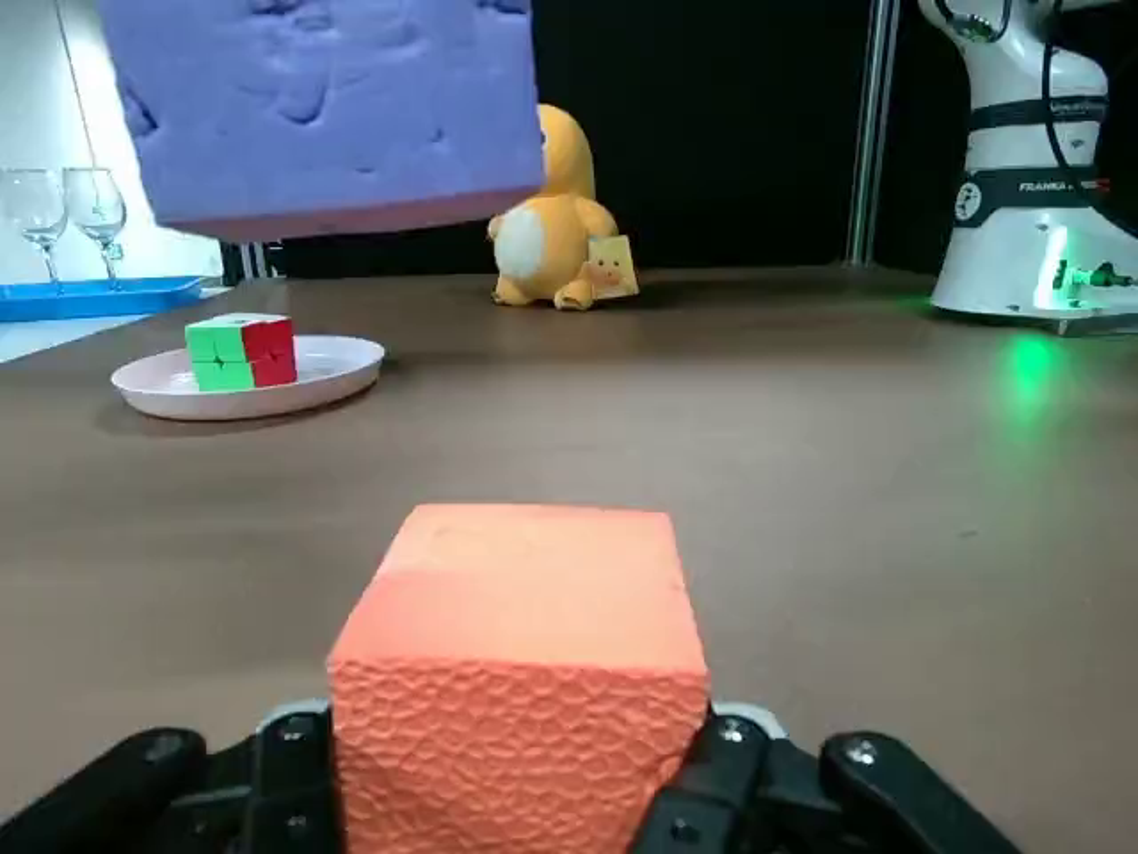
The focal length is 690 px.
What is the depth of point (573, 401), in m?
0.466
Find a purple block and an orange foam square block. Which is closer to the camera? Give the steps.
Purple block: at (287, 116), depth ≈ 22.1 cm
Orange foam square block: at (520, 671), depth ≈ 10.1 cm
Depths: 10.1 < 22.1
Closer to the camera: orange foam square block
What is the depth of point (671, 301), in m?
0.903
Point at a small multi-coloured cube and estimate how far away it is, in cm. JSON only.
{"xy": [239, 351], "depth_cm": 46.1}
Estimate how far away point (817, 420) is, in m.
0.413
